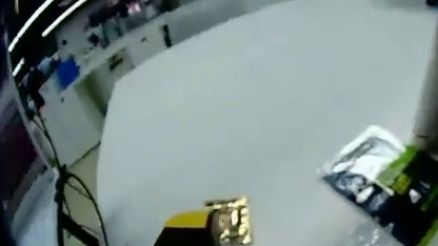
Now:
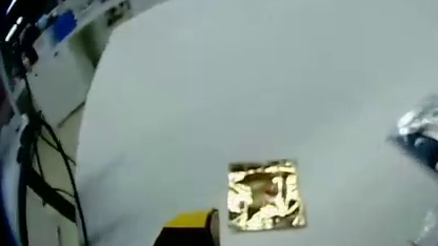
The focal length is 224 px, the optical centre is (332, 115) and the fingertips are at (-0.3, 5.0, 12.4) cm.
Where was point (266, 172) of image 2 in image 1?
[228, 206]
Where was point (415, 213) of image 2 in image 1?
[334, 240]
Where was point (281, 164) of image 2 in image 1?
[238, 200]
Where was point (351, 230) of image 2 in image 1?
out of view
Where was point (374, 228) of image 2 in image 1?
out of view
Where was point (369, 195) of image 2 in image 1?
[298, 223]
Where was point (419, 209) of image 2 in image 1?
[337, 236]
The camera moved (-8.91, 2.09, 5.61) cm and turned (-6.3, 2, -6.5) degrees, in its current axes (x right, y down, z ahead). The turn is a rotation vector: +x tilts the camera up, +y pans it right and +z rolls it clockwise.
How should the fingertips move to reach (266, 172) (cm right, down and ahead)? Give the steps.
Same point in image 1: (228, 206)
Lens distortion: too large to triangulate
Depth by eye ≈ 18.7 cm
Right of the camera ≈ -5.8 cm
Down from the camera ≈ 5.0 cm
Offset = (right, down, depth) − fingertips = (-5.8, 5.0, 18.7) − (-0.3, 5.0, 12.4) = (-5.5, 0.0, 6.3) cm
Would closing now pinch that exact spot? no
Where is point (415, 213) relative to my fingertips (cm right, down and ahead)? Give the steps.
Same point in image 1: (334, 240)
Lens distortion: too large to triangulate
Depth by eye ≈ 16.5 cm
Right of the camera ≈ 6.9 cm
Down from the camera ≈ 8.3 cm
Offset = (right, down, depth) − fingertips = (6.9, 8.3, 16.5) − (-0.3, 5.0, 12.4) = (7.2, 3.3, 4.1) cm
Would closing now pinch that exact spot? no
